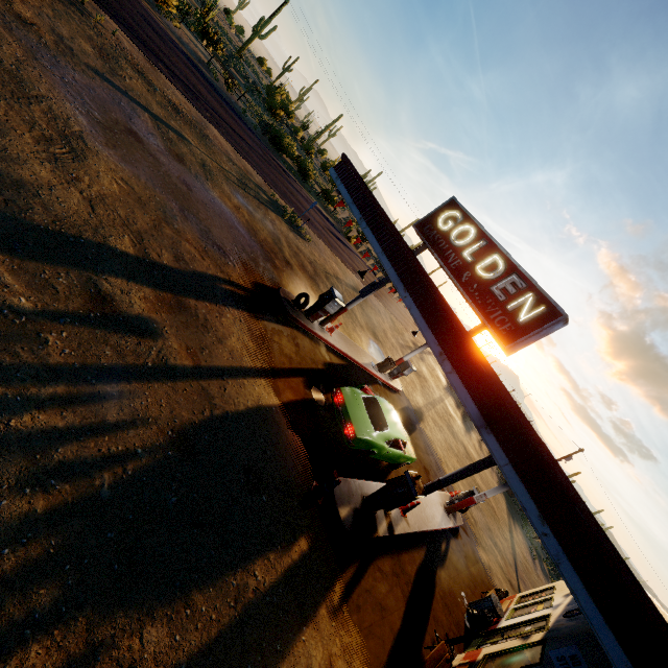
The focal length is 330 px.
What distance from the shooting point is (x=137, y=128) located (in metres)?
10.3

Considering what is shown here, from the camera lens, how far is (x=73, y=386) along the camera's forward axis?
15.3ft

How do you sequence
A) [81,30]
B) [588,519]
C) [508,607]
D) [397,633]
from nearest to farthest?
[588,519] < [397,633] < [81,30] < [508,607]

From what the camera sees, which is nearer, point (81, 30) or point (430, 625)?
point (430, 625)

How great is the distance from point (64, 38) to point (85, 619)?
46.0 ft

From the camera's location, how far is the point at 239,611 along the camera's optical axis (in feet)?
15.9

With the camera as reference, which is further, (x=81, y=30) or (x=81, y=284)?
(x=81, y=30)

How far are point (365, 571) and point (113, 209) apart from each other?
33.0 ft

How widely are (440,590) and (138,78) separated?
812 inches

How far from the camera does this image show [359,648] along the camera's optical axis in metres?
6.38

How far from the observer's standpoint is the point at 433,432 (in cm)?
2206

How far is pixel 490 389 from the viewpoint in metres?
6.05

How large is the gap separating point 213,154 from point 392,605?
56.7 ft

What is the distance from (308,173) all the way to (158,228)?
25.8 m

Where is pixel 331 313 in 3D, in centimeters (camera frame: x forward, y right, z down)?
(1324, -10, -81)

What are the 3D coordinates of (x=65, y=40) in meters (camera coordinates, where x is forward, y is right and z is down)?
(9.60, -7.73, -8.45)

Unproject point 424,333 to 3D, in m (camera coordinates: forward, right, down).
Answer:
(7.18, 1.94, -0.01)

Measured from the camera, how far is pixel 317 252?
2125cm

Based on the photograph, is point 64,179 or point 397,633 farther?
point 397,633

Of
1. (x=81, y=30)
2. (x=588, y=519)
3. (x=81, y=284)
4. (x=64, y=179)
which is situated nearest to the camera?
(x=588, y=519)

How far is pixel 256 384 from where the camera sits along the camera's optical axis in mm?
8258

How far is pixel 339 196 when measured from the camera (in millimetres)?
57844

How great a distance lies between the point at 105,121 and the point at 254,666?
40.7 ft
